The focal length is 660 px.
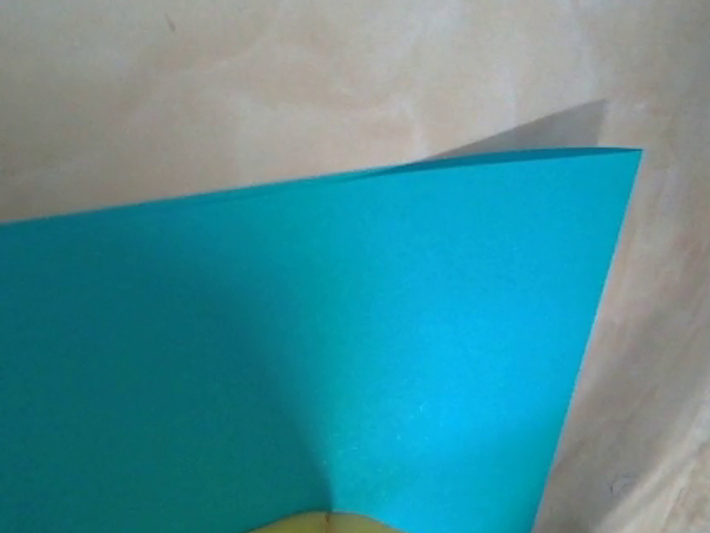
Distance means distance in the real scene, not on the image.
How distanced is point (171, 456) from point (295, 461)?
19 mm

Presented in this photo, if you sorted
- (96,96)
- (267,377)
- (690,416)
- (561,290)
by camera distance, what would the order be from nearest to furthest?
1. (96,96)
2. (267,377)
3. (561,290)
4. (690,416)

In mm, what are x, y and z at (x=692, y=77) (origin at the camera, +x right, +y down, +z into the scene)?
(65, -36, 132)

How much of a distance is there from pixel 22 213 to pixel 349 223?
0.114 ft

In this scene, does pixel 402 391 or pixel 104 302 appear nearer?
pixel 104 302

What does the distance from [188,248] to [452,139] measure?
0.040 meters

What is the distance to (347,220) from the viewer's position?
74 millimetres

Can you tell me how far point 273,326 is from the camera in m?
0.072

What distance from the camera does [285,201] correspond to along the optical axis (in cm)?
6.8

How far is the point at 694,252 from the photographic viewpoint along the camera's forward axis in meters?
0.165

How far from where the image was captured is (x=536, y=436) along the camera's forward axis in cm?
12.5

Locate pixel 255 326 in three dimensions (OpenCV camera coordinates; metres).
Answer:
(-0.011, 0.006, 0.070)

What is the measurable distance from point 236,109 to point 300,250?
1.6 cm

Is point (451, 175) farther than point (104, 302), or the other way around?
point (451, 175)

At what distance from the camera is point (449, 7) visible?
0.078 meters

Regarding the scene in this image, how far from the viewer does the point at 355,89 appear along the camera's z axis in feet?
0.235

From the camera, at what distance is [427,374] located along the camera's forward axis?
0.094m

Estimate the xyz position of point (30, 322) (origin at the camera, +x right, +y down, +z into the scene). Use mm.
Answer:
(-27, 5, 53)

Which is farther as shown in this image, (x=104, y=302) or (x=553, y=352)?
(x=553, y=352)

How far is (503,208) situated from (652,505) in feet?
0.569

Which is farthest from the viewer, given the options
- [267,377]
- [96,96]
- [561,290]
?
[561,290]

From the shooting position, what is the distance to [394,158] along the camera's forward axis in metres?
0.079
